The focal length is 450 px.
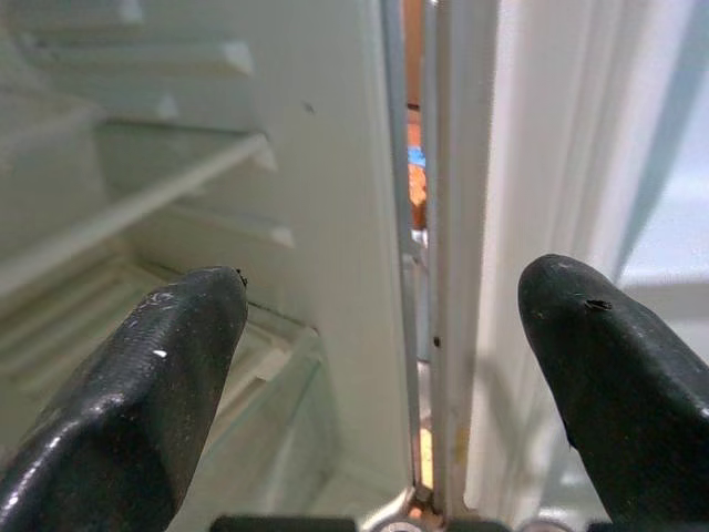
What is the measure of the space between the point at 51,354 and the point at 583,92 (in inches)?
17.23

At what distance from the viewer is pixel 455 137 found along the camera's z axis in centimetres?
23.1

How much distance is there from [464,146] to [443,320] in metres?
0.13

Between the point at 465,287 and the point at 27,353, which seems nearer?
the point at 465,287

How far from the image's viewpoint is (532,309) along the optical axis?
0.10m

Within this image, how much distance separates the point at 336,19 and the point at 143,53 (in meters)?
0.15

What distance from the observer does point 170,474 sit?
6.8 cm

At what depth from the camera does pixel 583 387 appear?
7.6cm

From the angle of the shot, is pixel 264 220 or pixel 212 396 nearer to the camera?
pixel 212 396

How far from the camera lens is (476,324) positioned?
0.983 ft

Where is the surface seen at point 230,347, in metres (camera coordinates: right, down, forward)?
(-0.026, 0.017, 0.095)

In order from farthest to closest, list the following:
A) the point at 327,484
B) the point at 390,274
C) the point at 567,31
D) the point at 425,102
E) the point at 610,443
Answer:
the point at 327,484 → the point at 390,274 → the point at 425,102 → the point at 567,31 → the point at 610,443

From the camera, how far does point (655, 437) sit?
62mm

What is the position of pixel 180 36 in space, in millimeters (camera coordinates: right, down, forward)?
(-108, -140, 275)

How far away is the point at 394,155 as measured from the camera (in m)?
0.26

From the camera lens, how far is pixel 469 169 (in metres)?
0.24

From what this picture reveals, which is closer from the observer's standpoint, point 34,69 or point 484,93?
point 484,93

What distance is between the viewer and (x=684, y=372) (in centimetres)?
6.2

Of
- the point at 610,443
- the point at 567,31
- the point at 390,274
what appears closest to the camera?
the point at 610,443

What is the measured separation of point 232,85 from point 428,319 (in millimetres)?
202

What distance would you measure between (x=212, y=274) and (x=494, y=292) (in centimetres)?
21.6

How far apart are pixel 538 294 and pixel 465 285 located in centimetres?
19.4

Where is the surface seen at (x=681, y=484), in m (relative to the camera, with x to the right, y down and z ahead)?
(0.046, 0.031, 0.063)
